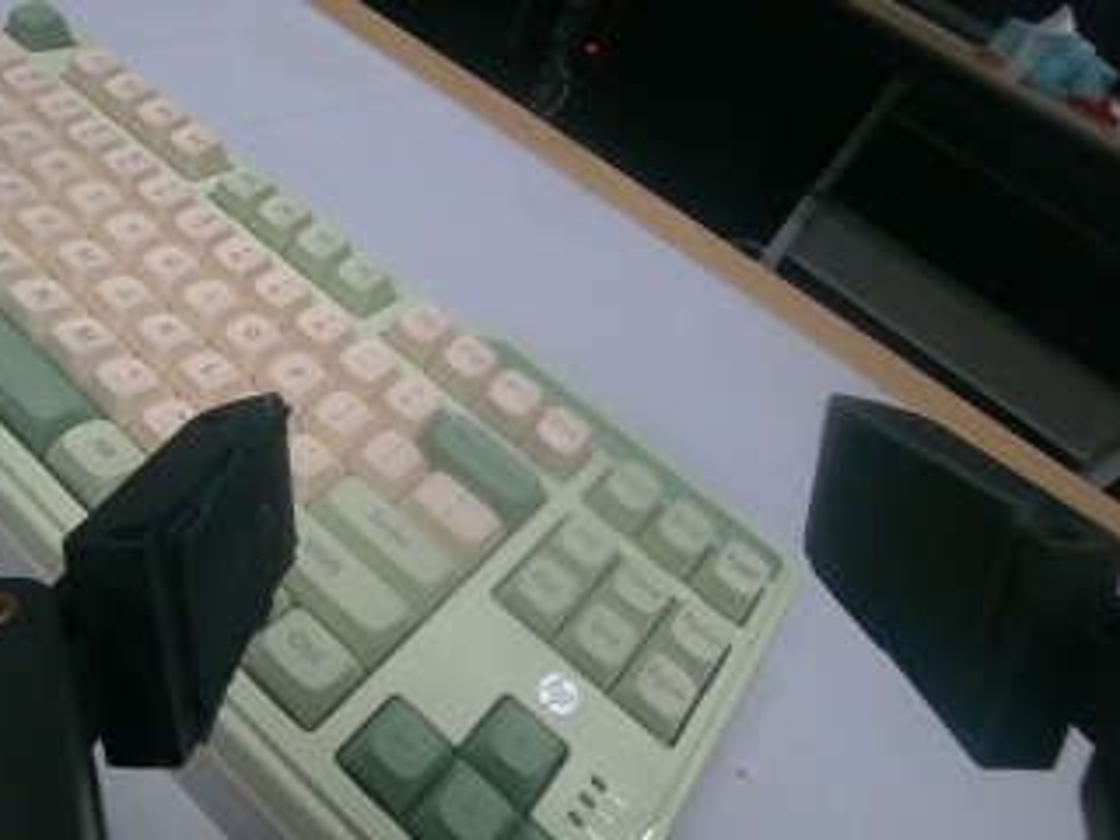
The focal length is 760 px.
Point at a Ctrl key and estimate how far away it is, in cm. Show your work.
Location: (306, 670)
Edge pixels: (272, 695), (331, 636)
Span in pixels = √((331 - 272)² + (695 - 636)²) = 83 px
Physical span ≈ 1.7 cm
Depth = focal length × physical span / span in pixels = 760 × 1.7 / 83 = 15.6 cm
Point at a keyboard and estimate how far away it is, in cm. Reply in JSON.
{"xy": [64, 271], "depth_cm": 22.0}
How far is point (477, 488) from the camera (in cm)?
21.2
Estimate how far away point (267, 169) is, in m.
0.345
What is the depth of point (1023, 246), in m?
1.346
